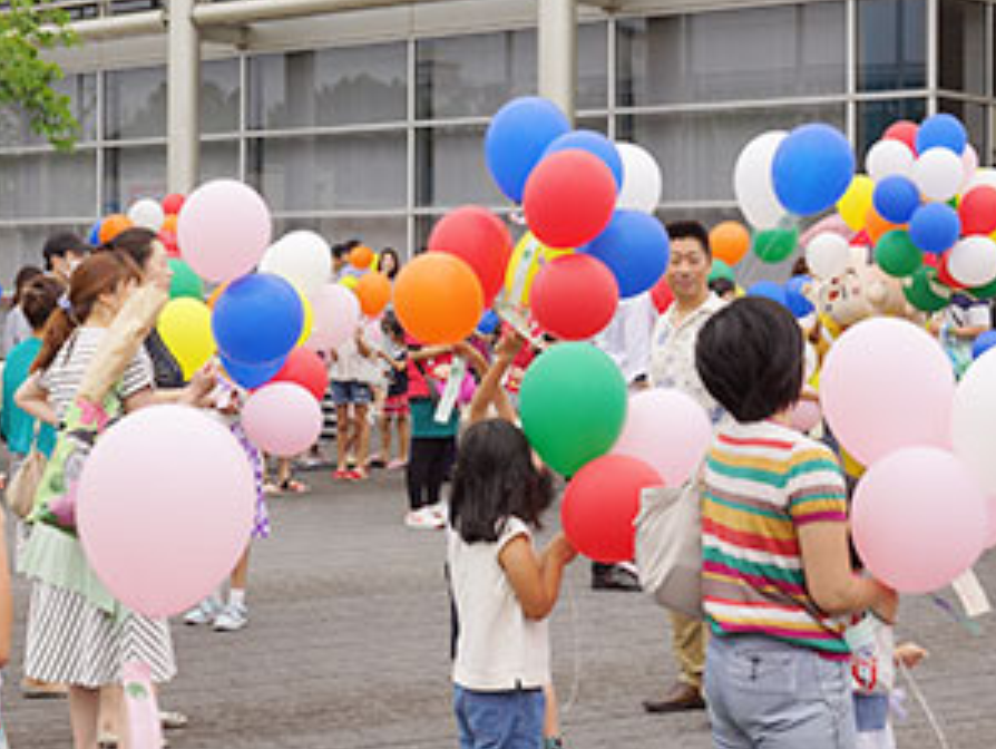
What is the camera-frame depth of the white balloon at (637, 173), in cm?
624.2
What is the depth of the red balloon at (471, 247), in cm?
560.9
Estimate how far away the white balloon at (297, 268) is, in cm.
654.3
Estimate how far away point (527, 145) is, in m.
5.766
